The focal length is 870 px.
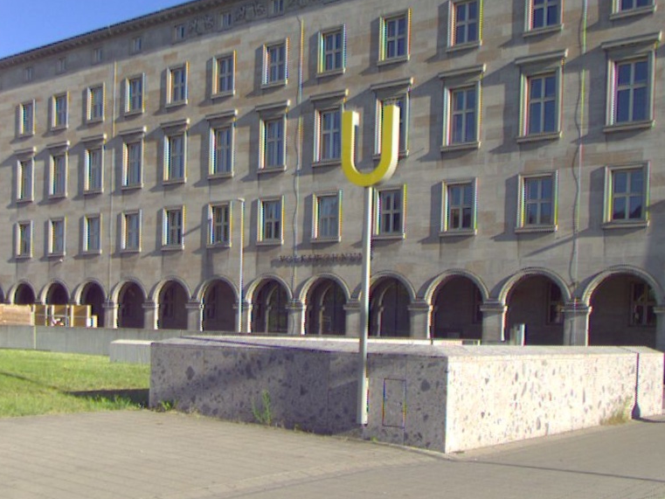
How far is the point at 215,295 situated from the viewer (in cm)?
5417

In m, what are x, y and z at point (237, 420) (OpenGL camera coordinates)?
(-1.41, -2.42, -12.65)

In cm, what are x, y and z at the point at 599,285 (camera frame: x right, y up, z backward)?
(1092, -157, -3914)

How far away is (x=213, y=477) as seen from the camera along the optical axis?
26.6ft

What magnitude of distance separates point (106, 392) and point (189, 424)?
459 cm

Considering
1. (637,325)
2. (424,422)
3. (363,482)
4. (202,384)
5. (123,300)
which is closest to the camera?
(363,482)

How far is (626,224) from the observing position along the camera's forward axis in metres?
38.4

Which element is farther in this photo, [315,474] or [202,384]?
[202,384]

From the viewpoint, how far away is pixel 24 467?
7.84m

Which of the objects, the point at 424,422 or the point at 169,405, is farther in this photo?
the point at 169,405

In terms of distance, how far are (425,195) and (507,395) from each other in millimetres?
30521

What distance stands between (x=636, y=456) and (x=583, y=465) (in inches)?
55.7

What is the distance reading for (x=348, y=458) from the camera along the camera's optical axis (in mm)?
10010

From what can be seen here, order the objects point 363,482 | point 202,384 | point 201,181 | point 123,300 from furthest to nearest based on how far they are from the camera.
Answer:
point 123,300
point 201,181
point 202,384
point 363,482

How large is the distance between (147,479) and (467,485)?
2987 millimetres

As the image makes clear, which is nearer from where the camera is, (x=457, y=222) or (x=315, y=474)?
(x=315, y=474)

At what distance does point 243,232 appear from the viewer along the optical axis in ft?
159

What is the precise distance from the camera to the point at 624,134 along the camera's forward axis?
38.8 meters

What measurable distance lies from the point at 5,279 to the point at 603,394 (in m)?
51.2

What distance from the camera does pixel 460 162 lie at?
1669 inches

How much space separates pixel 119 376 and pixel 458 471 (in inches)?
445

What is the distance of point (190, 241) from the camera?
50.7m

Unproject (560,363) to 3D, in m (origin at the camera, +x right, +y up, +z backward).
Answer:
(3.61, -1.81, -14.90)
